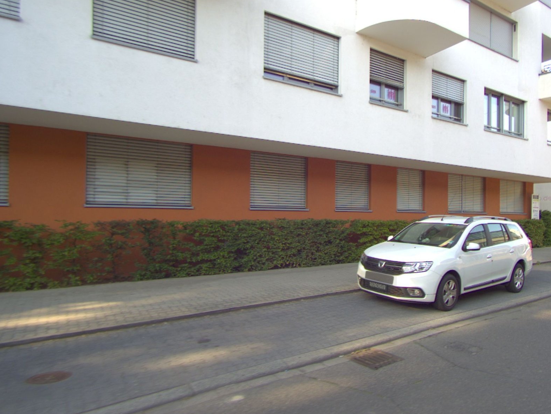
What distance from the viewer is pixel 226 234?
338 inches

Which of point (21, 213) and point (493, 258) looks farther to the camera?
point (21, 213)

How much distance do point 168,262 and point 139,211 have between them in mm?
1346

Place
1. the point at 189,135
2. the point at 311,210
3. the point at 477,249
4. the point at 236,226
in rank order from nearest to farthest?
the point at 477,249 < the point at 189,135 < the point at 236,226 < the point at 311,210

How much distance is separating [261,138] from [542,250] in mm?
13817

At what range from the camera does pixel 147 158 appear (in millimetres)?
8530

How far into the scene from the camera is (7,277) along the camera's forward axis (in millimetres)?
6913

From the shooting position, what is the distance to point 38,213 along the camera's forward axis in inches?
292

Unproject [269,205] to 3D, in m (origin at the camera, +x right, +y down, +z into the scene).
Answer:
(-0.17, -0.05, 10.06)

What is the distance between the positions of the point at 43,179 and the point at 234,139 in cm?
406

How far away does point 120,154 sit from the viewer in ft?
27.1

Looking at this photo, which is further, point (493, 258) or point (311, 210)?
point (311, 210)

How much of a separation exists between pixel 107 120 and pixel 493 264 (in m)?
7.90

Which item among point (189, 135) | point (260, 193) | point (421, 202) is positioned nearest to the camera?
point (189, 135)

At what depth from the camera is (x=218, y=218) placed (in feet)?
30.3

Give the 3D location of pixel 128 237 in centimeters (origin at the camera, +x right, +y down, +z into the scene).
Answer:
(-341, 67, 824)

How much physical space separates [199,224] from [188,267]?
112 centimetres

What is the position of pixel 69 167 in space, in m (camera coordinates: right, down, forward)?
(-4.40, -0.80, 7.68)

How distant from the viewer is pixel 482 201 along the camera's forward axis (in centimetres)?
1506

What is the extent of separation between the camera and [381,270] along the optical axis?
232 inches

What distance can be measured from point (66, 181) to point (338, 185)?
7.50m

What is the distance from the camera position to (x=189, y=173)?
888cm
